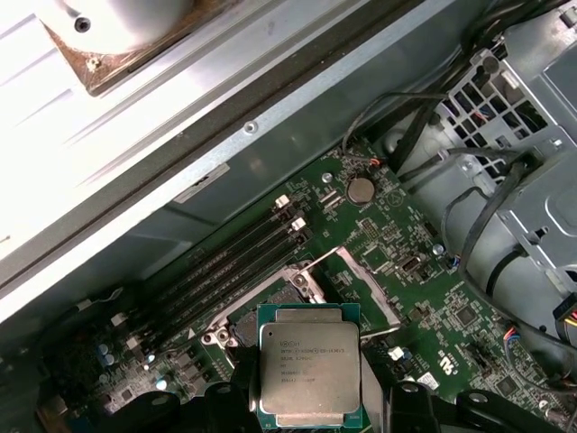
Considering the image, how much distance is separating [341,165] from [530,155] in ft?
0.408

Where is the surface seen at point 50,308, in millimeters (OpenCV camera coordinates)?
(-136, 49, 201)

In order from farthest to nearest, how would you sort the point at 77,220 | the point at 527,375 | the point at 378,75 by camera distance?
the point at 527,375 → the point at 378,75 → the point at 77,220

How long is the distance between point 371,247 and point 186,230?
0.452 ft

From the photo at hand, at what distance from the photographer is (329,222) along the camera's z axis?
276mm

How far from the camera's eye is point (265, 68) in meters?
0.304

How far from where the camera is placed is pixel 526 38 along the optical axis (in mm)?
201

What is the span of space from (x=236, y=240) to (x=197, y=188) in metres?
0.106

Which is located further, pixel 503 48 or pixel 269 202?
pixel 269 202

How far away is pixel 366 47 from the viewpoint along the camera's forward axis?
13.2 cm

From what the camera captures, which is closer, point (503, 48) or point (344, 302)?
point (503, 48)

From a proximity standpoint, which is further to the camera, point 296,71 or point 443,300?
point 443,300

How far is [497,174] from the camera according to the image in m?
0.272

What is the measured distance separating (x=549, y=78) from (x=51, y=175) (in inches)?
14.45

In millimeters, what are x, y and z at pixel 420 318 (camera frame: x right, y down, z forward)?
(99, 73, 267)

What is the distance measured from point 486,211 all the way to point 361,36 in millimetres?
132

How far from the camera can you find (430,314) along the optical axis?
26.7cm

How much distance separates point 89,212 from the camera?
12.8cm

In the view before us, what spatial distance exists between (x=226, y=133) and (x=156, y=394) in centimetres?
8.9

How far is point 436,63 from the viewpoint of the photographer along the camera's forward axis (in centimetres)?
26.4

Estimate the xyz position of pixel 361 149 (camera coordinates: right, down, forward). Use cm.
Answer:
(5.7, -5.7, 28.1)

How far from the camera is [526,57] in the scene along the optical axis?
0.200m

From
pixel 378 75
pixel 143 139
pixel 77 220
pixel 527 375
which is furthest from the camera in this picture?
pixel 143 139
